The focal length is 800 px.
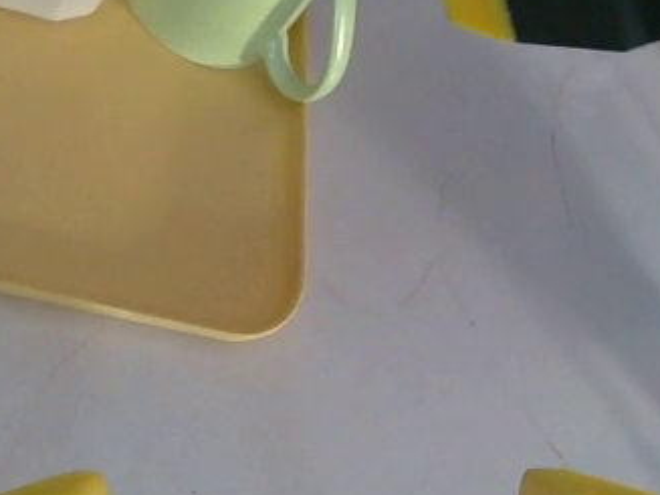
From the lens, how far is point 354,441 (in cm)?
33.3

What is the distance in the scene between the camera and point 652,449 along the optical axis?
445 mm

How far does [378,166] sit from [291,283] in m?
0.10

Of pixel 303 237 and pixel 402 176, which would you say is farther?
pixel 402 176

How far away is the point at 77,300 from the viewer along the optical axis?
27.7 centimetres

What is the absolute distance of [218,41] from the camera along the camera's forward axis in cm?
34.6

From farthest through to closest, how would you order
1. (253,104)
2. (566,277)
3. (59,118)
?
(566,277) → (253,104) → (59,118)

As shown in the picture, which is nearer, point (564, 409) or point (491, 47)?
point (564, 409)

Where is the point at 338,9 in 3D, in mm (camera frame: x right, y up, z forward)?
(3, 98, 323)

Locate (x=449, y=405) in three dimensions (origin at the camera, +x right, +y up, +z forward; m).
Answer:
(0.055, -0.072, 0.371)

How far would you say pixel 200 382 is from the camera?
0.30m

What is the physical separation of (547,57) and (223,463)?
0.38 metres

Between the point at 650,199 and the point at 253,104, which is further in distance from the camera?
the point at 650,199

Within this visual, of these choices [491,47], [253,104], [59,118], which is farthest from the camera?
[491,47]

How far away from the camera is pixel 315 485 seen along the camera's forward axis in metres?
0.31

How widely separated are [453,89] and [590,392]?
0.19m

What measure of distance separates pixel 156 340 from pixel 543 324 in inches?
8.88

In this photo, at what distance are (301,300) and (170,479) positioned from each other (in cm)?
8.8

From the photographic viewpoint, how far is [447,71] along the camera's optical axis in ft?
1.55

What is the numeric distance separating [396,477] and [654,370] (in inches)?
8.48

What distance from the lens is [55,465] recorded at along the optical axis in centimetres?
26.0

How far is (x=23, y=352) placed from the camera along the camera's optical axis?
10.52 inches

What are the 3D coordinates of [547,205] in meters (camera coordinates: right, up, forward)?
(0.130, 0.026, 0.479)
